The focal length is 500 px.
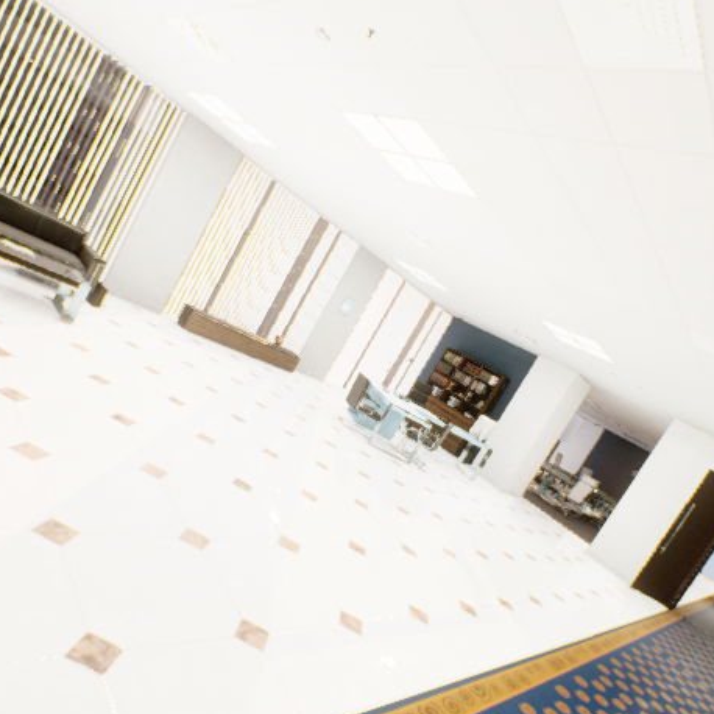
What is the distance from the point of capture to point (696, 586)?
508 inches

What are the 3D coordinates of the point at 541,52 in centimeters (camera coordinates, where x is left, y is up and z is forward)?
(-82, 132, 227)

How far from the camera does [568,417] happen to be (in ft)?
35.8

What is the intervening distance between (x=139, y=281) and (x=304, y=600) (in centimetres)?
687

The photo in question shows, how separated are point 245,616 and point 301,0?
11.2ft

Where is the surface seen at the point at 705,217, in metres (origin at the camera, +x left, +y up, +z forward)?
(-1.87, 0.74, 2.66)

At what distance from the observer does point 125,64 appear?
285 inches

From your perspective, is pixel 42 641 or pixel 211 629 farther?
pixel 211 629

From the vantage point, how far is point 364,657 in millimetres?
2647

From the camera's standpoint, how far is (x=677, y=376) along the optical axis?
601 cm

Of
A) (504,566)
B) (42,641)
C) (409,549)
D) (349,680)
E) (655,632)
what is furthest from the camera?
(655,632)

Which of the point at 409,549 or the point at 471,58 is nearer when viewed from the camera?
the point at 471,58

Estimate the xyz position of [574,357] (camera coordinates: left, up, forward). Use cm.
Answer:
(-396, -5, 888)

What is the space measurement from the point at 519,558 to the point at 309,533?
372 cm

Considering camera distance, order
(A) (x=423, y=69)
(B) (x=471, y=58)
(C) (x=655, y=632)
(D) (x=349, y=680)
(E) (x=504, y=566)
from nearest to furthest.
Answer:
1. (D) (x=349, y=680)
2. (B) (x=471, y=58)
3. (A) (x=423, y=69)
4. (E) (x=504, y=566)
5. (C) (x=655, y=632)

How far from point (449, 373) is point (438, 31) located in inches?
404

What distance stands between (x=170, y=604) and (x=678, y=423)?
30.7ft

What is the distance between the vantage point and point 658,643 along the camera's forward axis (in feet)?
19.2

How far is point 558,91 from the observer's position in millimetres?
2441

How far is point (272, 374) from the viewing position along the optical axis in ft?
29.6

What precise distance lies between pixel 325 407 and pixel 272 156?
4.03m

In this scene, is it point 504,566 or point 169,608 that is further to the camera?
point 504,566

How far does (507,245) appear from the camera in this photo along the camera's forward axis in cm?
507
